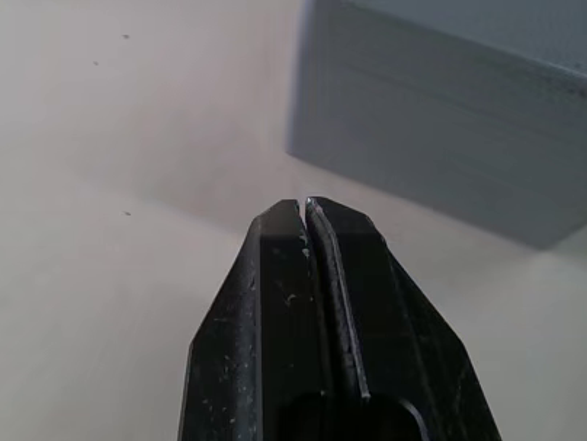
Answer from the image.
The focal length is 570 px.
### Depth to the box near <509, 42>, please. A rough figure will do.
9 centimeters

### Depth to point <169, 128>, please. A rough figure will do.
14 centimeters

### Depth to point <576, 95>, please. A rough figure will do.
10 centimeters

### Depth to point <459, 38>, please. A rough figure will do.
9 centimeters

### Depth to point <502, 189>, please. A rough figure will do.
13 centimeters

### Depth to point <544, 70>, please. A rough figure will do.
10 centimeters

